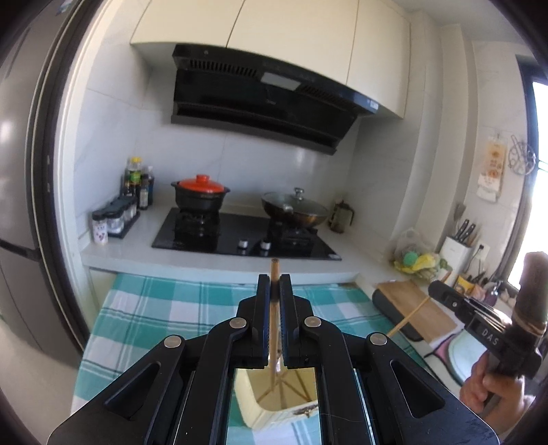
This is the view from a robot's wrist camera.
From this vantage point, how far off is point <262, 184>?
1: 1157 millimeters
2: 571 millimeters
1: 1157 millimeters

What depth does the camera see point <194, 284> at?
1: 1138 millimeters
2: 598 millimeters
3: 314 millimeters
2: 598 millimeters

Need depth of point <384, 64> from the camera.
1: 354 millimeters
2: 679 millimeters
2: 679 millimeters

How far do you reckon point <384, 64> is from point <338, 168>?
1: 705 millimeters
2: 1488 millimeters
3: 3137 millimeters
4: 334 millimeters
1: 705 millimeters

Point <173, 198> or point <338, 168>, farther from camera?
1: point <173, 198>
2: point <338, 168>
2: point <338, 168>

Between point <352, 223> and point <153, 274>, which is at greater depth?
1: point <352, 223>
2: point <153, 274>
1: point <352, 223>

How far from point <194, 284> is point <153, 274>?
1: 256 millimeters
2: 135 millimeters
2: 135 millimeters

